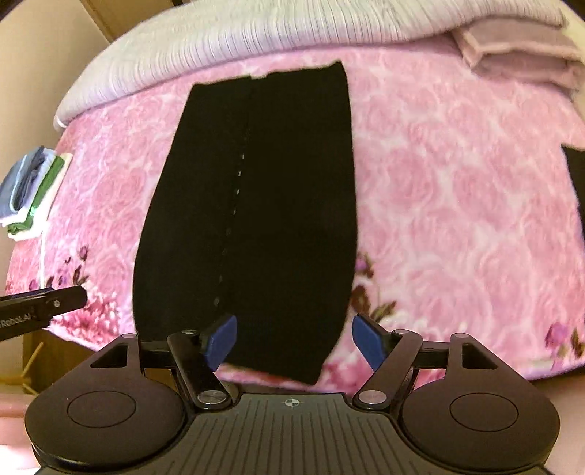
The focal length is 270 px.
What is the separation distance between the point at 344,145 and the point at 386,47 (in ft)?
1.469

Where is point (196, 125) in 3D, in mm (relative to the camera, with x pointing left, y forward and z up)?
(229, 579, 308)

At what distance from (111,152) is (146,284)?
50.0cm

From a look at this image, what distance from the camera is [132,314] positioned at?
0.444 metres

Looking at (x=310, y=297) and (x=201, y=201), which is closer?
(x=310, y=297)

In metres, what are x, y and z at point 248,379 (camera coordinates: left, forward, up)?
(0.065, 0.379, -0.195)

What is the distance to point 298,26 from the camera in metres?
0.566

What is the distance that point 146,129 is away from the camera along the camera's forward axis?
25.60 inches

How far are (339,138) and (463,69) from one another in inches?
19.64

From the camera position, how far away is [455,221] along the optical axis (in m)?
0.396

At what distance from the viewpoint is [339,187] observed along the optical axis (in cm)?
44.7

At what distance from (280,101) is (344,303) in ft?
1.509

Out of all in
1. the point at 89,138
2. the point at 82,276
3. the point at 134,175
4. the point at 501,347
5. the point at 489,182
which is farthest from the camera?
the point at 89,138

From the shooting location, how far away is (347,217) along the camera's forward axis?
42.4 cm

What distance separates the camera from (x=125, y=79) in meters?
0.692

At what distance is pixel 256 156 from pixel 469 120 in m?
0.490

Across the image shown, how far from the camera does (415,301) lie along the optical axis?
1.196 ft

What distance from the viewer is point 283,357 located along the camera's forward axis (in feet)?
1.205

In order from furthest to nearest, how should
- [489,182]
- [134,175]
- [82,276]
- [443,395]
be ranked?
[134,175], [82,276], [489,182], [443,395]

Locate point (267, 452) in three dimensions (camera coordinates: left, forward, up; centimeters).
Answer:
(0.4, 4.1, -3.8)

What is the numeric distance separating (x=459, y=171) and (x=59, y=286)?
0.947 meters

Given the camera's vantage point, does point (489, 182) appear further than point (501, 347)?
Yes

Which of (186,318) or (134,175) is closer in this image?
(186,318)
